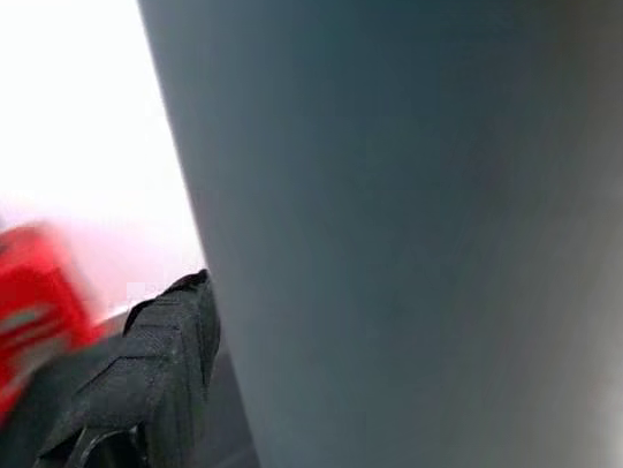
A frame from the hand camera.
**how much further back is the surface at [169, 380] compared to the surface at [311, 39]**
About 22mm further away.

**Give me the range from the camera to the surface at [410, 180].**
Maybe 47mm.

**What's the 3D distance the surface at [552, 339] to the surface at [256, 27]?**
My estimate is 47mm.

**Find the distance between the surface at [169, 380] and the surface at [455, 77].**
roughly 54mm

**Could you estimate how far the surface at [256, 27] is from the camera?**
46mm from the camera.

